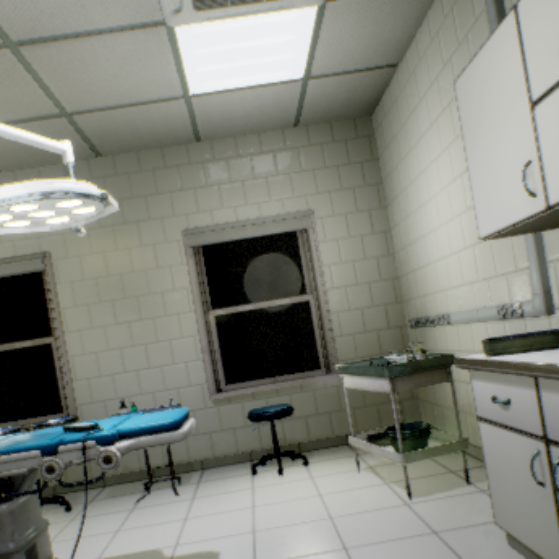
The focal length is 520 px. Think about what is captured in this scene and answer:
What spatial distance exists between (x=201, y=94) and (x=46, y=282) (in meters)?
2.47

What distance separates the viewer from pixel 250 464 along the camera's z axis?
4978 mm

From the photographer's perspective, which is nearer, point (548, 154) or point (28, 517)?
point (548, 154)

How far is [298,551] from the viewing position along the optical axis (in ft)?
8.93

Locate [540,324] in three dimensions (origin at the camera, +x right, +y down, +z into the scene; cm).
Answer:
(147, 28, 295)

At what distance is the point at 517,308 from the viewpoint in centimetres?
307

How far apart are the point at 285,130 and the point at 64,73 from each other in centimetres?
234

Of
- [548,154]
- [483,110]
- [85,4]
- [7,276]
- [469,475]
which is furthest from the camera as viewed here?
[7,276]

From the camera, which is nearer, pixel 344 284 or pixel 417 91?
pixel 417 91

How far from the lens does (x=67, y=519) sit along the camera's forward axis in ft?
13.2

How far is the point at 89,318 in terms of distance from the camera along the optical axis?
5200 mm

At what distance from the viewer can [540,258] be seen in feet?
9.31

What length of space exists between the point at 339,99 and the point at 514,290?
2.70m

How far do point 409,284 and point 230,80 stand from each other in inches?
96.2

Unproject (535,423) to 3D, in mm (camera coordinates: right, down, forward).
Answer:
(1000, 575, 1998)

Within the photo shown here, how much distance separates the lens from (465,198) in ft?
12.1

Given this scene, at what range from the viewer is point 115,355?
517 centimetres

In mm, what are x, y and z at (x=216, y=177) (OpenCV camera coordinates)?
(-652, -999, 5460)

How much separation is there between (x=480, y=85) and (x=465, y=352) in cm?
215

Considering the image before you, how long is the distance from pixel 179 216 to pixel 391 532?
370cm

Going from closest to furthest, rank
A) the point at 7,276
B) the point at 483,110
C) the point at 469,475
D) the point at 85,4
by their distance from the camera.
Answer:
the point at 483,110 < the point at 85,4 < the point at 469,475 < the point at 7,276

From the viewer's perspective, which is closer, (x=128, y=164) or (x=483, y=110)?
(x=483, y=110)

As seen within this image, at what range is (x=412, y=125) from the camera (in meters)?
4.53
